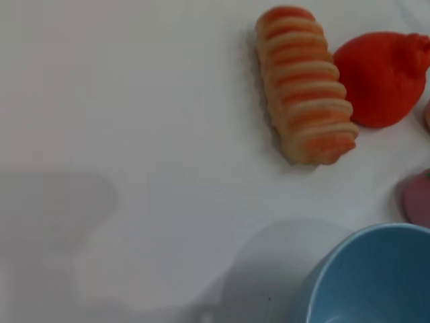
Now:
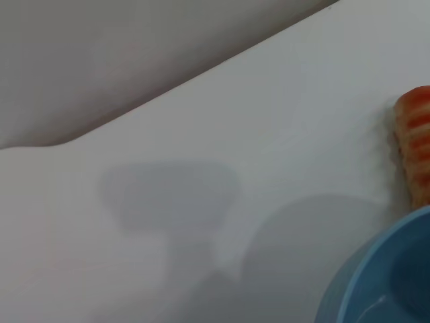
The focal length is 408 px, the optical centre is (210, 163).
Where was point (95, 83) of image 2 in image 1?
out of view
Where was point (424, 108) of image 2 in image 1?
[280, 23]
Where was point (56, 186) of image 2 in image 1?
out of view
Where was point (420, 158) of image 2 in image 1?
[275, 66]
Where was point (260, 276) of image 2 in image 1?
[124, 163]
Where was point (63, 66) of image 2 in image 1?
out of view
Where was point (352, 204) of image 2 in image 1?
[216, 107]
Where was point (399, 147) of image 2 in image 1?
[258, 64]
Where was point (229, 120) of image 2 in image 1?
[97, 17]
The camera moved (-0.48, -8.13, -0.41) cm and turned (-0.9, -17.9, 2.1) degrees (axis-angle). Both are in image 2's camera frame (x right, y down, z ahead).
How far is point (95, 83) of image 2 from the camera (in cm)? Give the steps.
In image 1: out of view, so can't triangulate
Depth by eye ≈ 32.5 cm
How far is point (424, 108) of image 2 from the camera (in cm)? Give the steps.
In image 1: (280, 23)
Lens distortion: small
With the camera's turn undone = (280, 23) rotated by (0.9, 17.9, -2.1) degrees = (418, -5)
Parallax in y = -5 - 108 = -113 px
Pixels from centre = -5 - 163 = -168 px
Depth = (focal length · move down - pixels from centre · move ahead) / parallax = (408 · (-8.13) - (-168) · (-0.41)) / (-113) = (-3317.04 - 68.88) / (-113) = -3385.92 / (-113) = 30.0 cm
